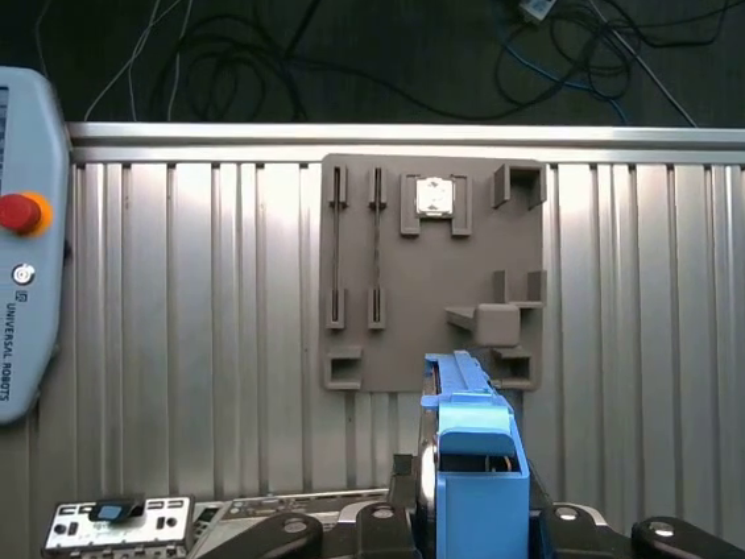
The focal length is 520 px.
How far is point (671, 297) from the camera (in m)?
0.504
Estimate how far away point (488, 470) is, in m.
0.121
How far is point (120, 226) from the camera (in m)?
0.464
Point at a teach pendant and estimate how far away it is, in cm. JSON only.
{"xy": [20, 295], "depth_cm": 42.4}
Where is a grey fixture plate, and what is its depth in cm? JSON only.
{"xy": [397, 270], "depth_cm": 47.5}
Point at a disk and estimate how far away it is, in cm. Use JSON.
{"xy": [474, 481], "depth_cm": 11.3}
